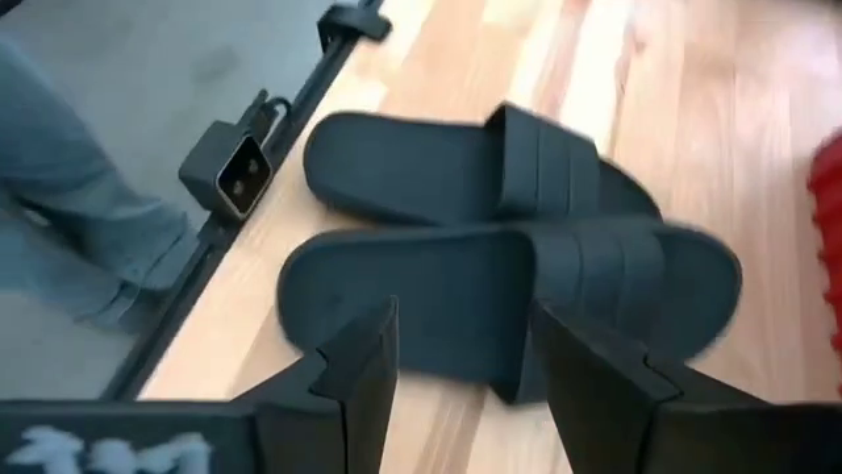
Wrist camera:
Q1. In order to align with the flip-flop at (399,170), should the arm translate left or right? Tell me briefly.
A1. Measured against the claw, the flip-flop at (399,170) lies left.

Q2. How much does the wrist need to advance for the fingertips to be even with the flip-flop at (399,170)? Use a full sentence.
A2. The forward offset of the flip-flop at (399,170) from the gripper's fingertips along the gripper's pointing direction is 0.188 m.

